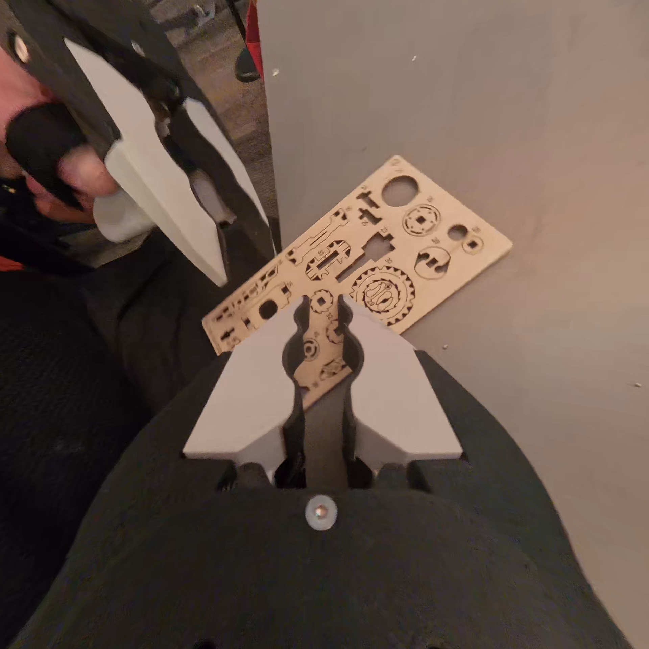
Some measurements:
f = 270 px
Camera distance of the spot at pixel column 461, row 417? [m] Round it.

0.07 metres

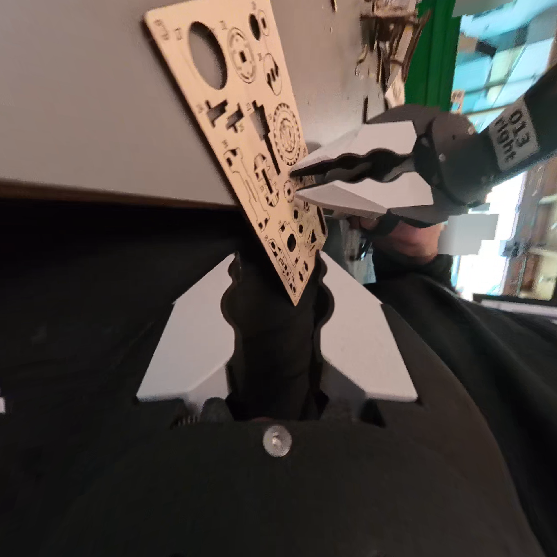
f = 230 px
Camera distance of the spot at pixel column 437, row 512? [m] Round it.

0.04 metres

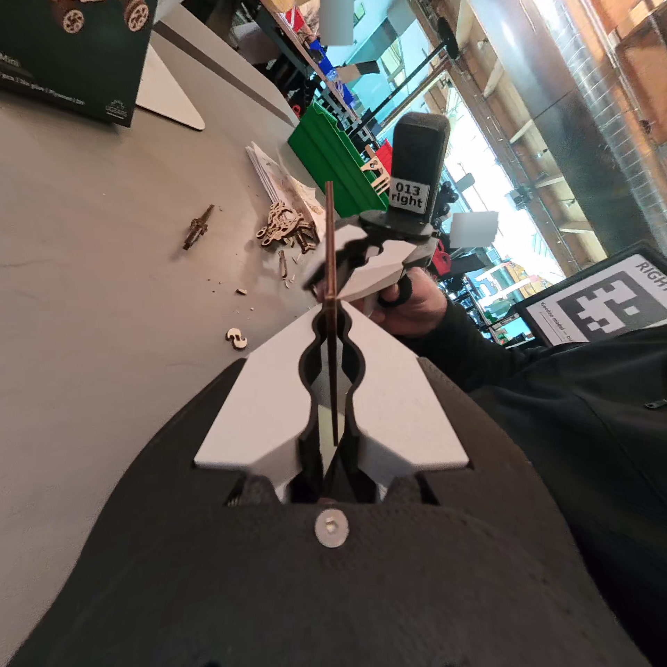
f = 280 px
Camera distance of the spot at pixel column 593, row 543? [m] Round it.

0.19 metres

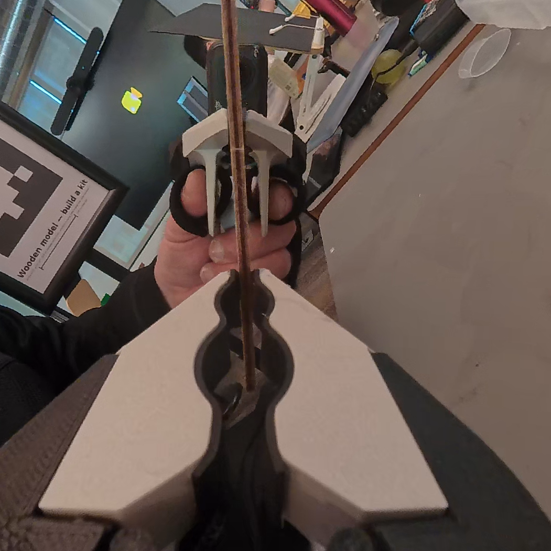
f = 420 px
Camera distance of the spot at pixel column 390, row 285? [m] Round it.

0.34 metres

